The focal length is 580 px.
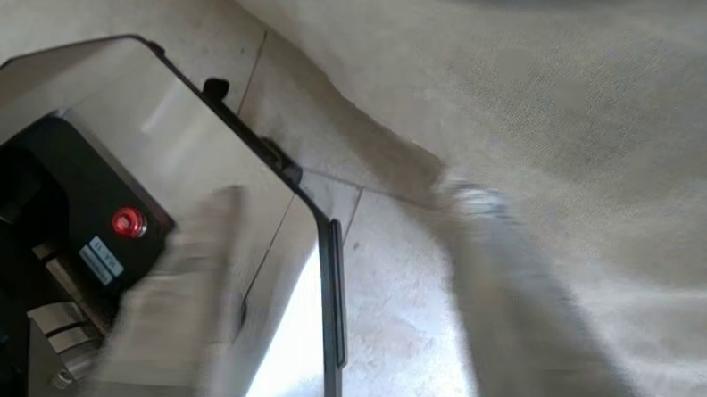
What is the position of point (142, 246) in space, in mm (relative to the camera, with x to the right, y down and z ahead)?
(-181, 41, 475)

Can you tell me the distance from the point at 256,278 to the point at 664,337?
295 mm

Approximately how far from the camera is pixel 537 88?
0.767ft

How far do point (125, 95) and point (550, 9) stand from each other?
1.346ft

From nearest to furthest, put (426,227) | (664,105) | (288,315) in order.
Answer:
(664,105), (288,315), (426,227)

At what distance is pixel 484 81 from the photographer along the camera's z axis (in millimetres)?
244

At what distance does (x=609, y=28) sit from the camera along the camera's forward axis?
0.700 ft

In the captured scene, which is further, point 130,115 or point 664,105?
point 130,115

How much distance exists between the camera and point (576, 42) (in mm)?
220

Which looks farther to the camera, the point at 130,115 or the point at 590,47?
the point at 130,115

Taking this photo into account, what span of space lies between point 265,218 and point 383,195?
31.4 centimetres

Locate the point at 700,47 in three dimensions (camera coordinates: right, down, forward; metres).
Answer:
(0.116, -0.050, 0.206)

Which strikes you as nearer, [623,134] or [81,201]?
[623,134]

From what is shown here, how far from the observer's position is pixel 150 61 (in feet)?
1.726

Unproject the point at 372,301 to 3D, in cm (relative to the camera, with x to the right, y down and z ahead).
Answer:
(2.4, 13.8, 75.9)

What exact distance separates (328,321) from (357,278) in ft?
0.972

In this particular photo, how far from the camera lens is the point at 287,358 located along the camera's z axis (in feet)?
1.503

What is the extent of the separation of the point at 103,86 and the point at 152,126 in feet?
0.215

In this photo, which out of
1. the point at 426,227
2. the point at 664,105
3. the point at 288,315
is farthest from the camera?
the point at 426,227

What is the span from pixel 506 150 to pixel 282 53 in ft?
1.981

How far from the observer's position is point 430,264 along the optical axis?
0.755 m

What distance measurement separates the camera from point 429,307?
749mm

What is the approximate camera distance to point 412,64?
0.874 ft
